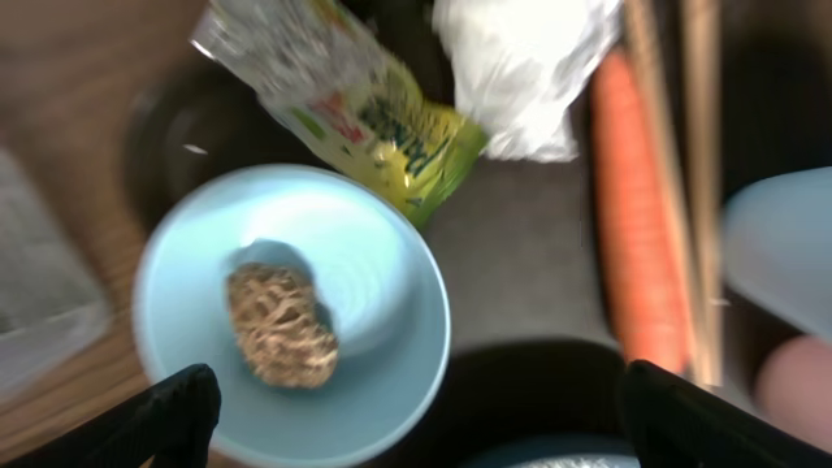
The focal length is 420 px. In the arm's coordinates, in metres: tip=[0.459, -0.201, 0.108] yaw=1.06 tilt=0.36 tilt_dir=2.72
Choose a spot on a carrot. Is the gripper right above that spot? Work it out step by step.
Carrot: at (642, 268)
Where the gripper would land: (423, 295)
Gap right in the image: about 0.090 m
Gap up in the image: about 0.014 m
Image right, in the arm's axes = (cos(yaw), sin(yaw)) = (cos(1.06), sin(1.06)) = (0.489, 0.872)
Image up, in the arm's axes = (-sin(yaw), cos(yaw)) = (-0.872, 0.489)
Move = gap right * image right + gap up * image up = 0.090 * (0.489, 0.872) + 0.014 * (-0.872, 0.489) = (0.032, 0.085) m
Target = tip + move = (0.459, -0.201) + (0.032, 0.085) = (0.491, -0.116) m
Length of the move = sqrt(0.032^2 + 0.085^2) = 0.091 m
Lined up (within 0.02 m)? 0.091 >= 0.02, so no
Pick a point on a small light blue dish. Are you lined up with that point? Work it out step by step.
Small light blue dish: at (284, 215)
Where the gripper would land: (423, 295)
Gap right in the image: about -0.064 m
Gap up in the image: about 0.033 m
Image right, in the arm's axes = (cos(yaw), sin(yaw)) = (cos(1.06), sin(1.06)) = (0.489, 0.872)
Image up, in the arm's axes = (-sin(yaw), cos(yaw)) = (-0.872, 0.489)
Move = gap right * image right + gap up * image up = -0.064 * (0.489, 0.872) + 0.033 * (-0.872, 0.489) = (-0.060, -0.040) m
Target = tip + move = (0.459, -0.201) + (-0.060, -0.040) = (0.399, -0.241) m
Length of the move = sqrt((-0.060)^2 + (-0.040)^2) = 0.072 m
Lined up (within 0.02 m)? 0.072 >= 0.02, so no
